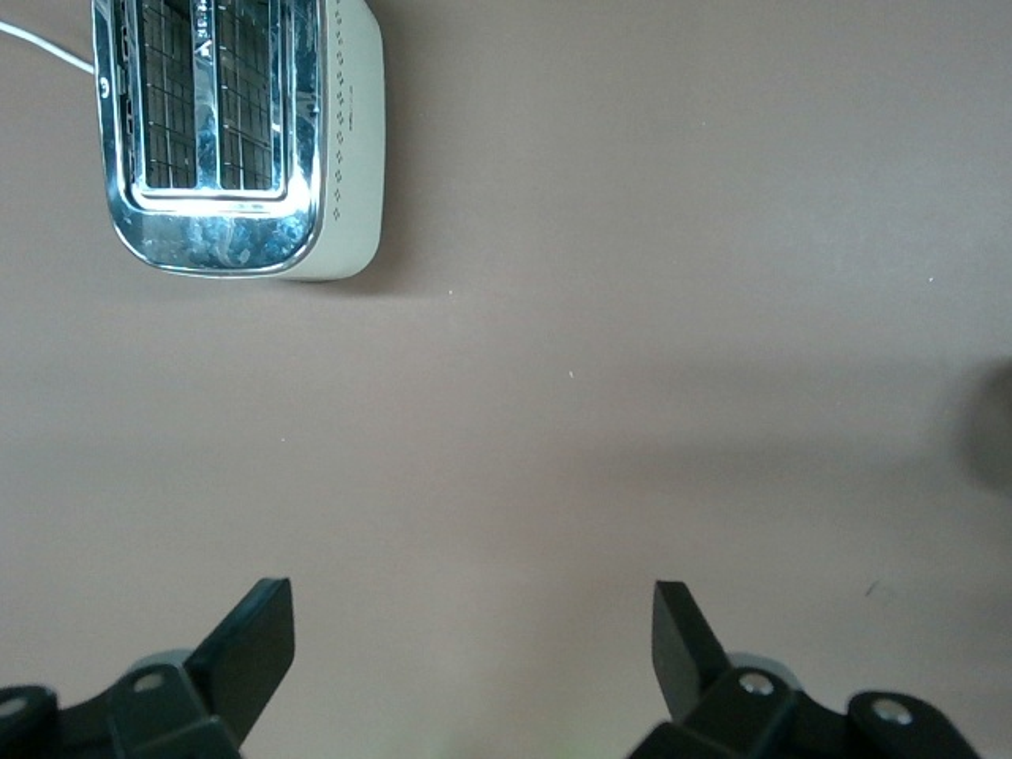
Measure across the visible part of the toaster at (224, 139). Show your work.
Actual size ≈ 20.8 cm
Edge pixels: (101, 139), (385, 139)
Size in the image = 385 - 101 = 284 px
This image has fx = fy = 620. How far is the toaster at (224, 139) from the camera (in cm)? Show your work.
Distance = focal length × actual size / size in the image = 620 × 20.8 / 284 = 45.4 cm
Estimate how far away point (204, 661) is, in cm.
11.5
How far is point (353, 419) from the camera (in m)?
0.610
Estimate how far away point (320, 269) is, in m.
0.491
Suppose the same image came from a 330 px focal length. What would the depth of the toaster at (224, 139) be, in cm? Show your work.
Distance = focal length × actual size / size in the image = 330 × 20.8 / 284 = 24.2 cm
